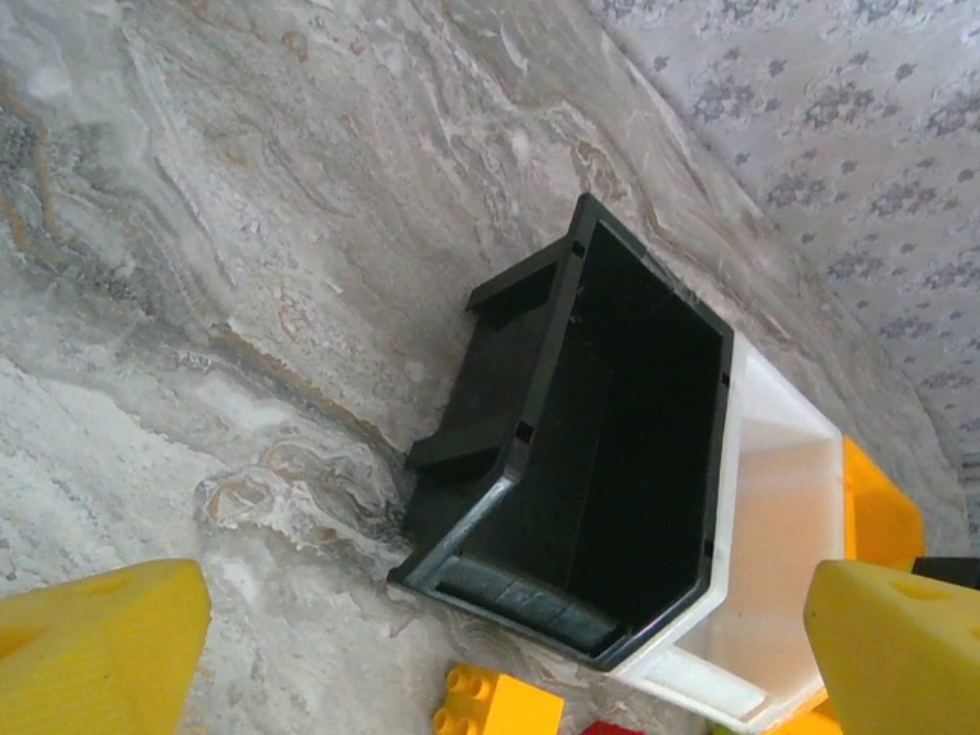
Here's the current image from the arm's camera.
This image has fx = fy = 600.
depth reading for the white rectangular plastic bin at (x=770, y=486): 394 millimeters
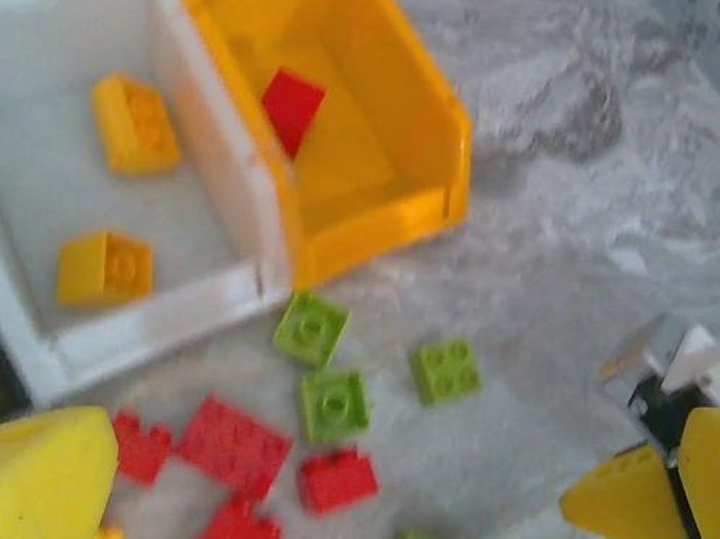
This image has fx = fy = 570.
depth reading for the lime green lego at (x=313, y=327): 301 millimeters
